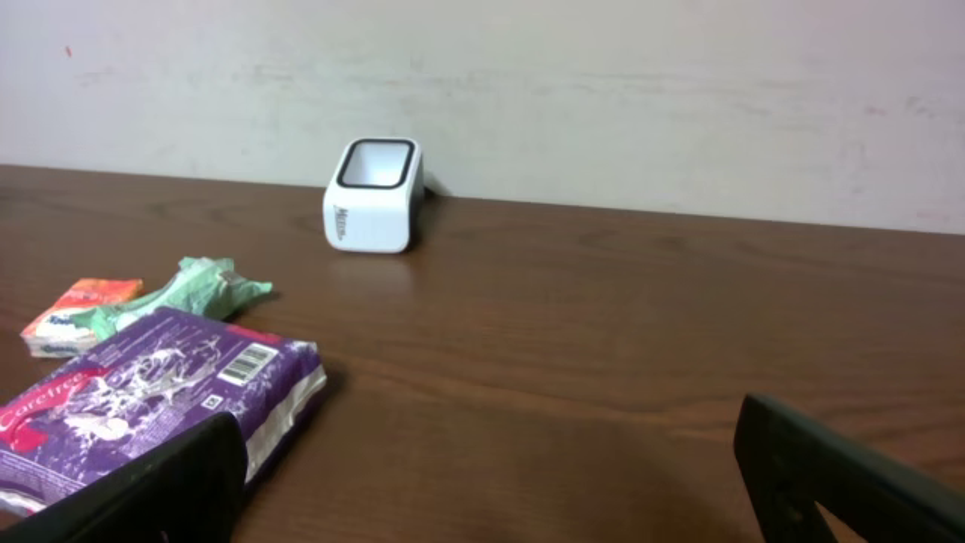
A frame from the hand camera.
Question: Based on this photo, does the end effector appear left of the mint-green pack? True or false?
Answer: false

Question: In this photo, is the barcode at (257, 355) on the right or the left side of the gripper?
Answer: left

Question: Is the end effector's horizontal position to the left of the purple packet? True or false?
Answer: false

